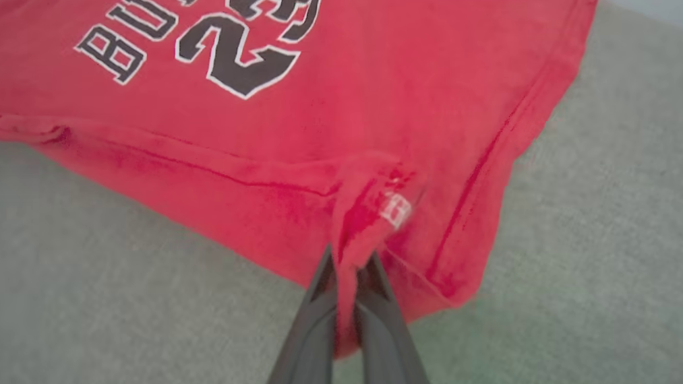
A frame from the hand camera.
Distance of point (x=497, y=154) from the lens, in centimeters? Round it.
16 centimeters
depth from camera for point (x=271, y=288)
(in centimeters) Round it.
15 centimeters
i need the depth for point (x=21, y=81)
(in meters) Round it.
0.20 meters
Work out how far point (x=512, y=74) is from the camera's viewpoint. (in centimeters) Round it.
17 centimeters
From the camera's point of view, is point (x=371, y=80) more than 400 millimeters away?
No
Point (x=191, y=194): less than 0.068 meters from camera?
No
